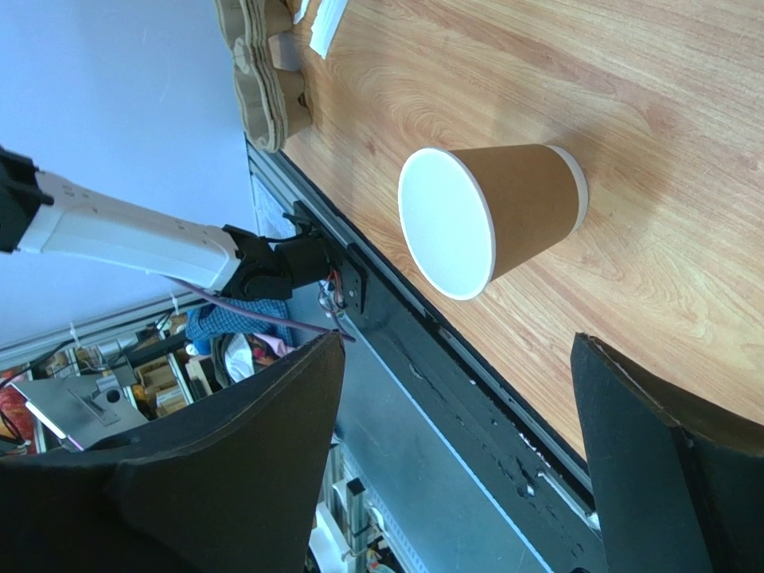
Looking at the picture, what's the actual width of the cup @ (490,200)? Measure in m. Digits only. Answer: 0.073
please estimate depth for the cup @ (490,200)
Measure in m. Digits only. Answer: 0.259
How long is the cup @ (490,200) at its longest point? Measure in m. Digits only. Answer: 0.114
